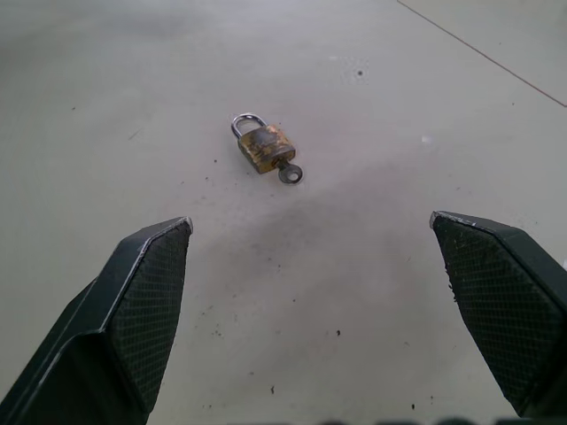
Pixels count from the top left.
Q: Give me the depth of the key at (289, 171).
A: Approximately 18.6 cm.
Q: The brass padlock at (265, 147) vs the spot at pixel (291, 287): is the first one nearer the camera? Answer yes or no.
A: No.
Q: What's the z-distance of the spot at pixel (486, 267) from the camera?
A: Approximately 7.5 cm.
